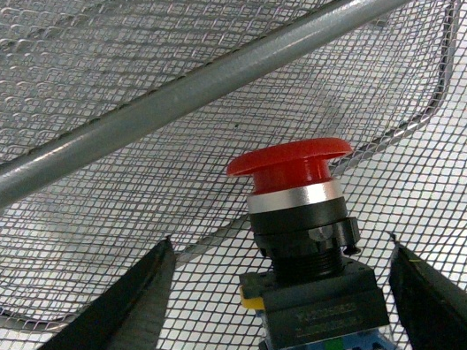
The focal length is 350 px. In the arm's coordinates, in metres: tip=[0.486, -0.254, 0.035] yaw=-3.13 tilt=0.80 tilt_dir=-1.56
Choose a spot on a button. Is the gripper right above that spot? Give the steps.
Button: pixel (294, 163)
Spot straight below the gripper: (276, 242)
Offset right in the image ≈ 0.005 m
Offset up in the image ≈ 0.022 m
Image right, in the arm's axes = (cos(yaw), sin(yaw)) = (cos(-3.13), sin(-3.13)) = (-1.000, -0.012)
Image up, in the arm's axes = (-sin(yaw), cos(yaw)) = (0.012, -1.000)
Move = offset right · image right + offset up · image up = 0.005 · (-1.000, -0.012) + 0.022 · (0.012, -1.000) = (-0.005, -0.022) m
Target = tip + move = (0.486, -0.254) + (-0.005, -0.022) = (0.481, -0.276) m
Length of the move = √((-0.005)² + (-0.022)²) = 0.023 m
Lined up (within 0.02 m)? 0.023 ≥ 0.02, so no
